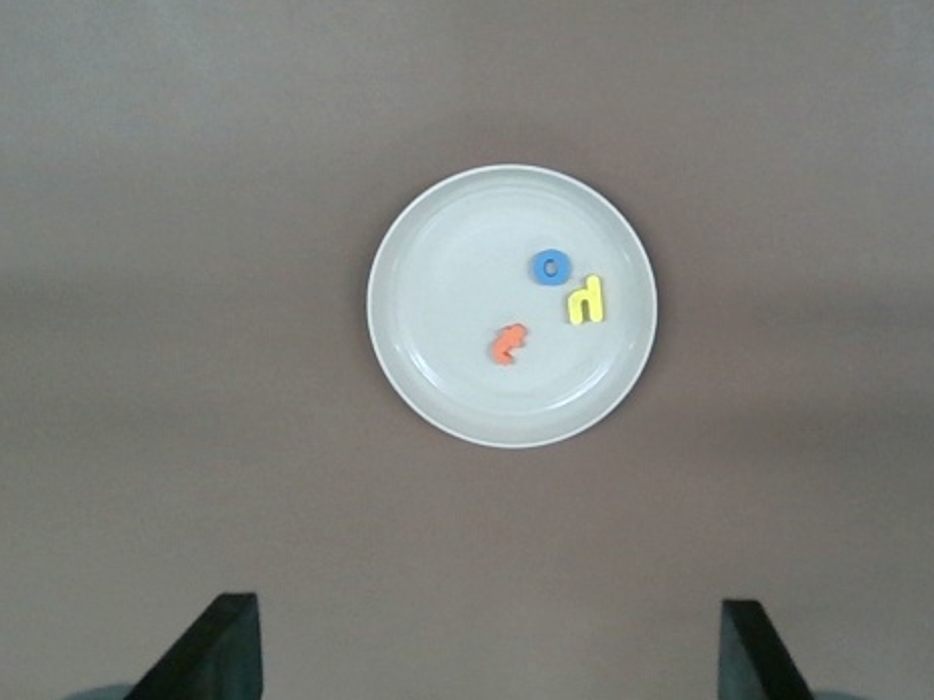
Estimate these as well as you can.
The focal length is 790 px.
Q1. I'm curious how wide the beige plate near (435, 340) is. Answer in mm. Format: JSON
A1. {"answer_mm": 200}

